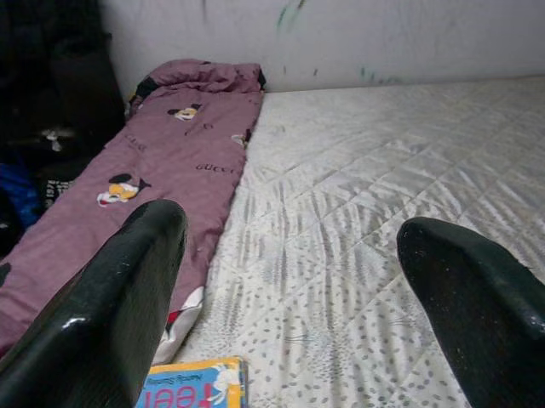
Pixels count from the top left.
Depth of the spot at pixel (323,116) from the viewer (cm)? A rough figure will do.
114
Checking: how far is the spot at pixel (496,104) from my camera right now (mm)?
1127
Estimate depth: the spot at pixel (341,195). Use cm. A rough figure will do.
74
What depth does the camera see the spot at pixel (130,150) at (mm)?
952
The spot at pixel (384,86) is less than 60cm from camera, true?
nope
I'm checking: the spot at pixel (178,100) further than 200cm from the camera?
nope
